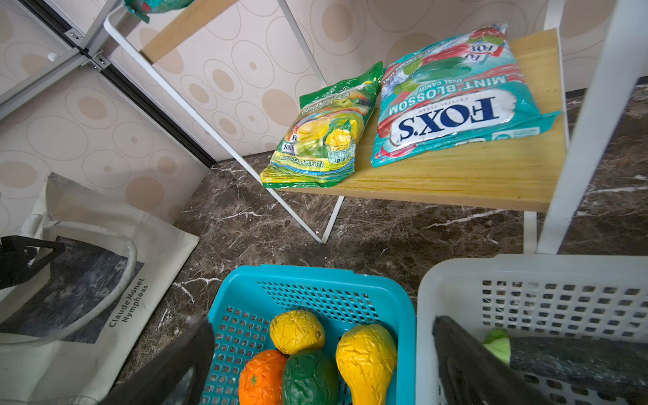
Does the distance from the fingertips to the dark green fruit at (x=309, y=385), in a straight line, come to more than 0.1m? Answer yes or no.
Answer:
Yes.
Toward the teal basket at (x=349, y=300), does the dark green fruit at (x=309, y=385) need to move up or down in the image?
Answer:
up
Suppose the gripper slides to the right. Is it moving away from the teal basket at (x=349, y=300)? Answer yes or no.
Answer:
No.
